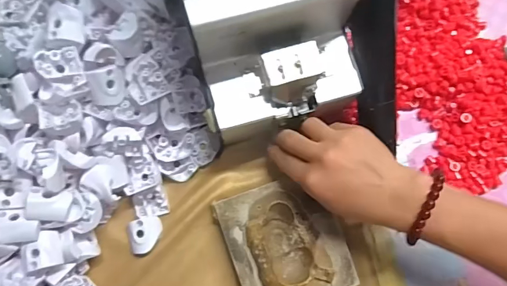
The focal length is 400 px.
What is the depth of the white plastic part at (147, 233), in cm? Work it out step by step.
Edge pixels: (145, 215), (145, 255)
True size: about 3.6 cm
Apparent size = 255 - 215 = 40 px
Depth = focal length * true size / apparent size = 400 * 3.6 / 40 = 36.0 cm
